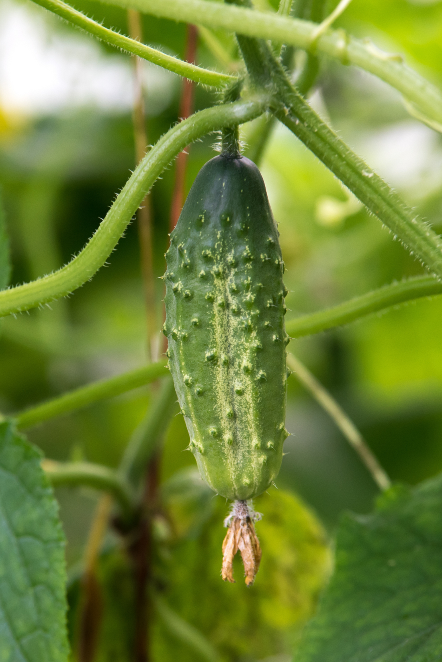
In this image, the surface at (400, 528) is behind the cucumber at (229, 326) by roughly 10.0 centimetres.
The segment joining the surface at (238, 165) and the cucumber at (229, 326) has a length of 4.4 centimetres.
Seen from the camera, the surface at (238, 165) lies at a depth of 29.8 centimetres.
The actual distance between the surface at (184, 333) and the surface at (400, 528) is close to 14.3 centimetres.
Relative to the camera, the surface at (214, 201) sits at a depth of 29.6 centimetres.
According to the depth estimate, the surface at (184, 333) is 29.6 centimetres from the camera.
